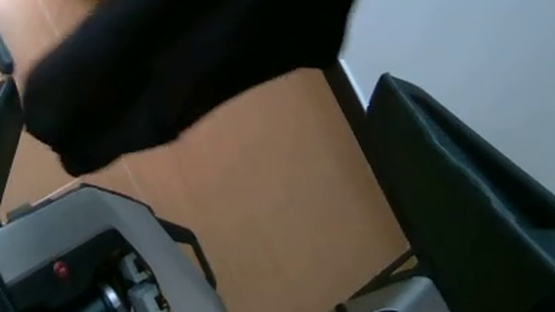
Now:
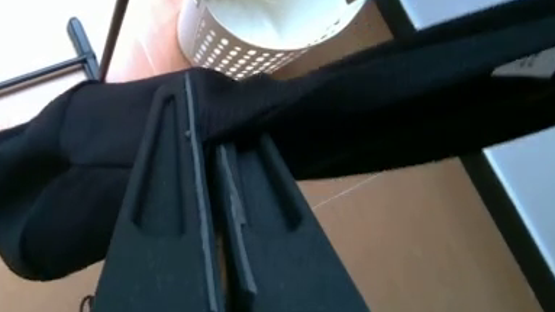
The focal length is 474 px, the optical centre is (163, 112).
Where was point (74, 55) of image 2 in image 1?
out of view
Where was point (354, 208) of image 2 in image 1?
[230, 110]
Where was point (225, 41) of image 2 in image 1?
out of view
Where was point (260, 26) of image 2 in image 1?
out of view
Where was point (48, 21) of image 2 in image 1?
out of view
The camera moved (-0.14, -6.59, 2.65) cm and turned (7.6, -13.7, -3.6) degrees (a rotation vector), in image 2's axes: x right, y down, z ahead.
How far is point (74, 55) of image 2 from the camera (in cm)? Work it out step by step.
Match in image 1: out of view, so can't triangulate
Estimated depth ≈ 129.6 cm
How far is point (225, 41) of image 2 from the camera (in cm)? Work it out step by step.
Match in image 1: out of view, so can't triangulate
Estimated depth ≈ 109.3 cm
